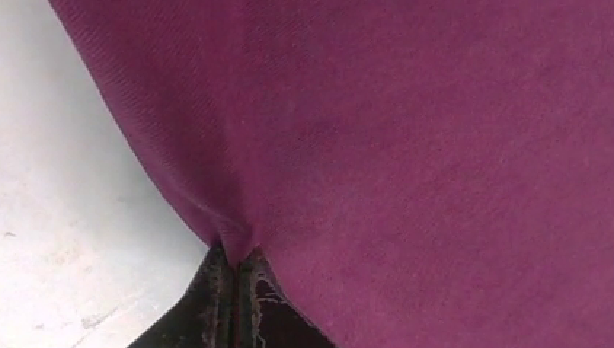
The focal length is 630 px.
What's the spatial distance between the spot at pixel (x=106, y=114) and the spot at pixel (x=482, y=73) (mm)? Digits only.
96
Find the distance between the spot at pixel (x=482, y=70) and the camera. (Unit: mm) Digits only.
163
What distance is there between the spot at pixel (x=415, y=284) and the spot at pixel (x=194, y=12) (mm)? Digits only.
111
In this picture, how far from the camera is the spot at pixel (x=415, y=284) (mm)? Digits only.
188
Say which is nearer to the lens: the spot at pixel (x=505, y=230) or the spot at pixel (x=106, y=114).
spot at pixel (x=106, y=114)
